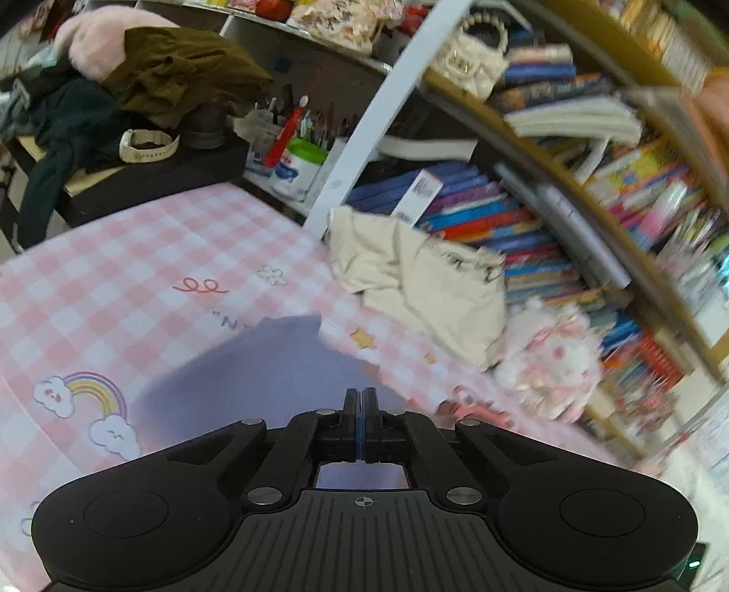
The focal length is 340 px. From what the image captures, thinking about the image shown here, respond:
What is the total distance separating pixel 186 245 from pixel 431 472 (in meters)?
0.40

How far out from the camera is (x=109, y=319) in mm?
244

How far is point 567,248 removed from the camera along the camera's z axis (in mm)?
497

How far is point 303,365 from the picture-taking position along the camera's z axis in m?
0.33

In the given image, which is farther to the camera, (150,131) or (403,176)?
(403,176)

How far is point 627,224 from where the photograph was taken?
18.40 inches

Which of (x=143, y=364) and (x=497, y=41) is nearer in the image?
(x=143, y=364)

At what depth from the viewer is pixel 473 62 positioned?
380mm

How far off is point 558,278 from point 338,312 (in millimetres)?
415

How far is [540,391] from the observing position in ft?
1.61

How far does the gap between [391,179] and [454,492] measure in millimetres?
577

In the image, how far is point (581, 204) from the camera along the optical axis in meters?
0.45

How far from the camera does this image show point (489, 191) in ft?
1.74

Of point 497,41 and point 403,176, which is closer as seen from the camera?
point 497,41

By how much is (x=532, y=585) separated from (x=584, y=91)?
633 mm

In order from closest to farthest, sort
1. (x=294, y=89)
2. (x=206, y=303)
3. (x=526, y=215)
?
(x=206, y=303), (x=526, y=215), (x=294, y=89)

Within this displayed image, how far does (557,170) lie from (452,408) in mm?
377

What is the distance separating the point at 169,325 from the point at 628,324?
0.79 metres

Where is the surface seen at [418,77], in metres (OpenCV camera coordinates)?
(0.077, -0.342, 0.400)

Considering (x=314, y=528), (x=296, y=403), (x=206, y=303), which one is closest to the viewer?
(x=314, y=528)

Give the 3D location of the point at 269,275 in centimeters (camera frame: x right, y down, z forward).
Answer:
(-12.2, -5.0, 41.8)

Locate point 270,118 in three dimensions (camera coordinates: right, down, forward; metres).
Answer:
(-0.206, -0.427, 0.633)

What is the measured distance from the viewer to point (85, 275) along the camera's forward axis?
0.26 m
